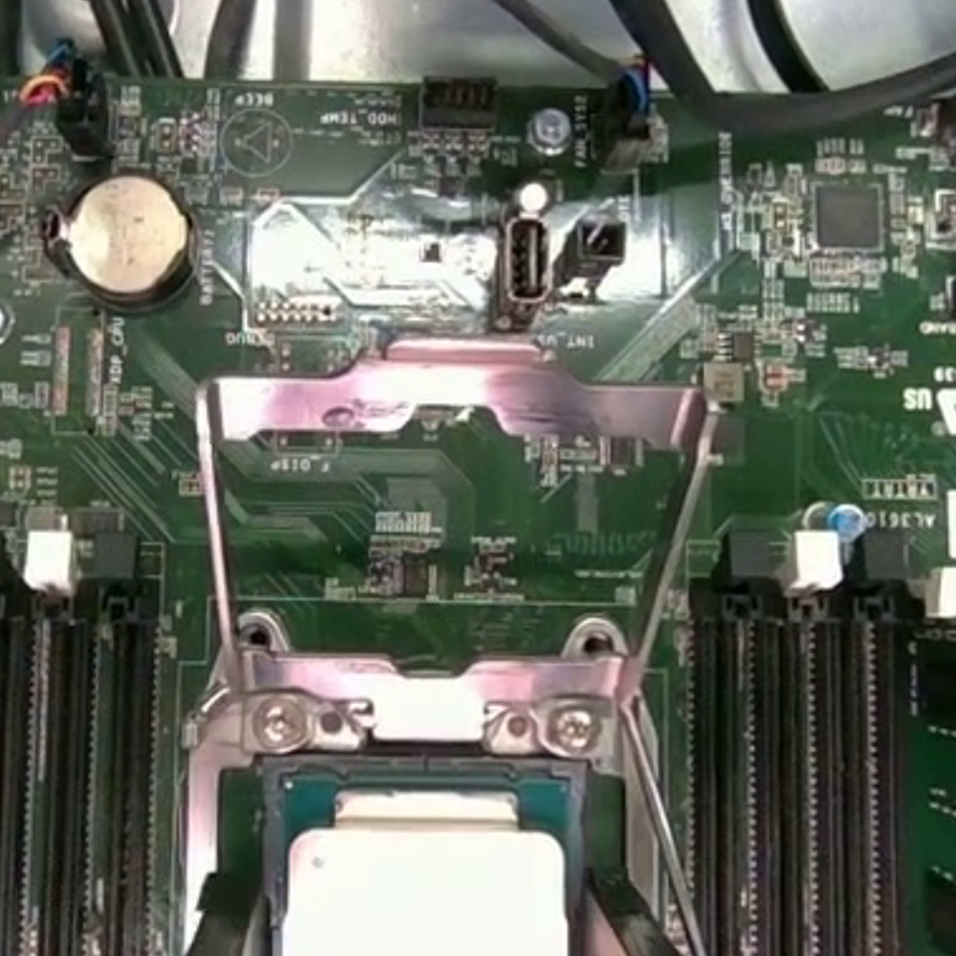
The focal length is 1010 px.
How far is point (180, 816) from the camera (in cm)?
16.1
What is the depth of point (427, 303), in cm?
17.0
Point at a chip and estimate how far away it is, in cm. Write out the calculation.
Position in the image: (843, 208)
Endpoints: (816, 216), (881, 216)
Size in pixels = 881 - 816 = 65 px
Actual size ~ 1.1 cm
Distance from the camera = focal length * actual size / size in pixels = 1010 * 1.1 / 65 = 17.1 cm
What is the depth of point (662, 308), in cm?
17.0
